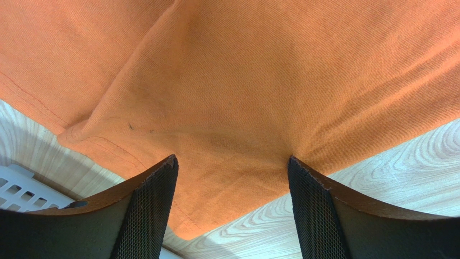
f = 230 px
Along the tool axis, the orange cloth at <235, 83> sits beyond the tool tip by 1.4cm.
Laterally, the orange cloth at <235, 83> lies away from the gripper tips by 0.2cm to the right.
